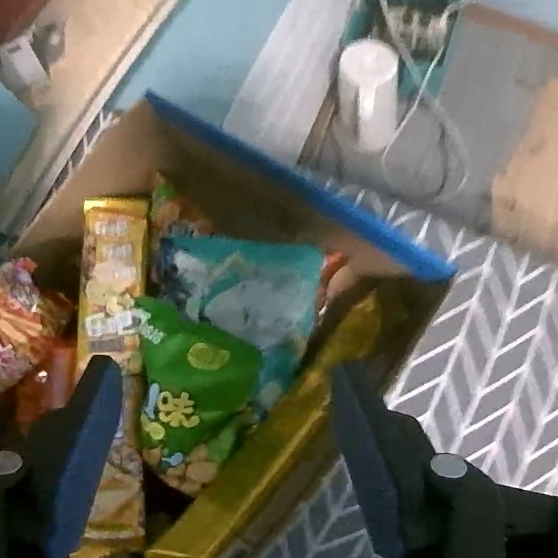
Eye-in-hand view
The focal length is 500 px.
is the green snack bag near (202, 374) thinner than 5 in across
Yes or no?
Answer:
yes
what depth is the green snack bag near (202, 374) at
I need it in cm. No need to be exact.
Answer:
22 cm
